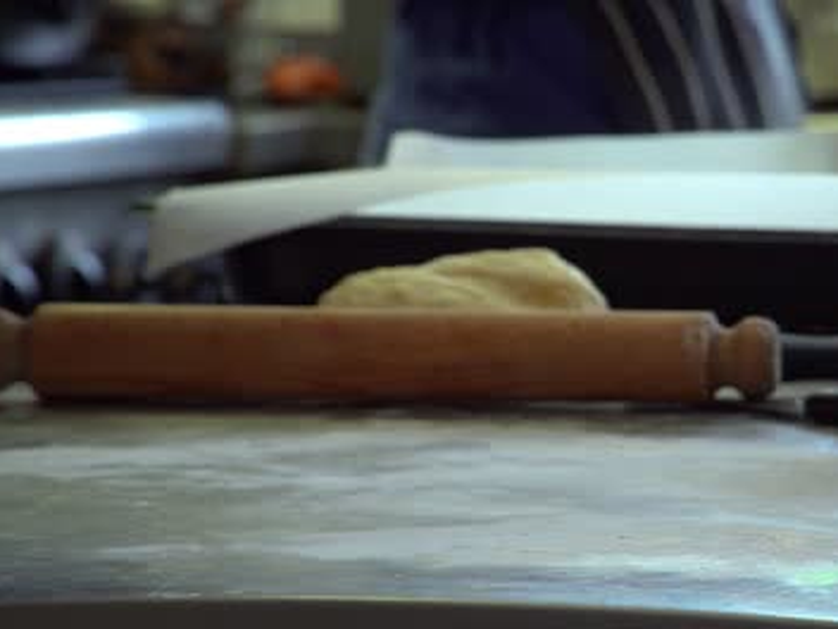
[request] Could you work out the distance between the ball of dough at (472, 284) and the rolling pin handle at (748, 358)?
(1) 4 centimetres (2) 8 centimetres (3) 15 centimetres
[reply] 3
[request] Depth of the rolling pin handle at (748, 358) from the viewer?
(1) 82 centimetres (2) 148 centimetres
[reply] 2
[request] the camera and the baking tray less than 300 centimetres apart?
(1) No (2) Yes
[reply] 2
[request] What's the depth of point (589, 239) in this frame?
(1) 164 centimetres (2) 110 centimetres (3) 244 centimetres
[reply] 1
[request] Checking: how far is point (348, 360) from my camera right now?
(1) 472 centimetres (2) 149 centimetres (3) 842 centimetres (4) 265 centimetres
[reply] 2
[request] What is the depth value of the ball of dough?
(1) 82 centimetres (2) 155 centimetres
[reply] 2
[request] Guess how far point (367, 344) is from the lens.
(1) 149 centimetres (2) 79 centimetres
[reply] 1
